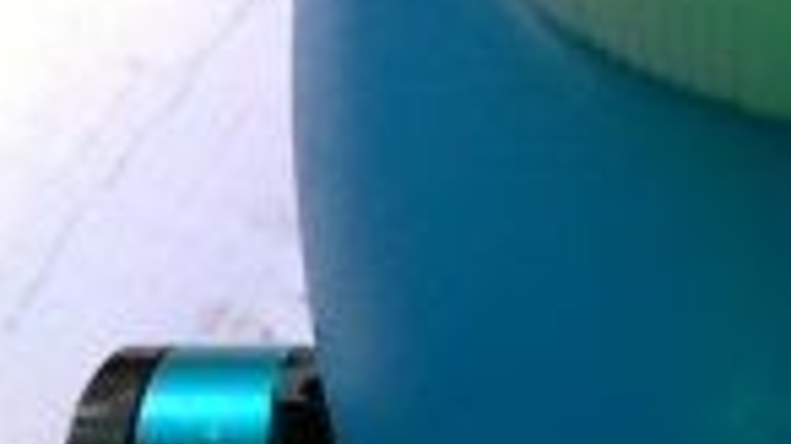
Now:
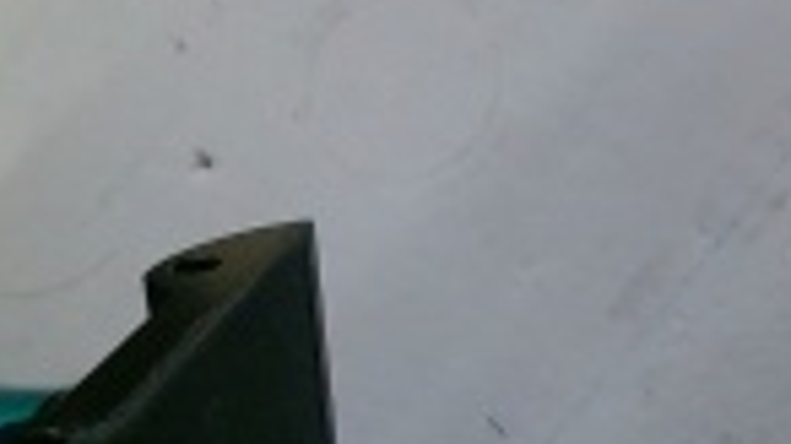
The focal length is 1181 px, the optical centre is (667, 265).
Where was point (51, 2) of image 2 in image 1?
out of view
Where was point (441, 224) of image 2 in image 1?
out of view
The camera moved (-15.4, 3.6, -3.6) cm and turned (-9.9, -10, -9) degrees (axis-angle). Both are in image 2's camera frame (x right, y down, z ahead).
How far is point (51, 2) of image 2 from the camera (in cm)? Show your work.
Same point in image 1: out of view, so can't triangulate
Estimated depth ≈ 30.8 cm
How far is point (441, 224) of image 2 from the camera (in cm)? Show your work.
Same point in image 1: out of view, so can't triangulate
Estimated depth ≈ 27.9 cm
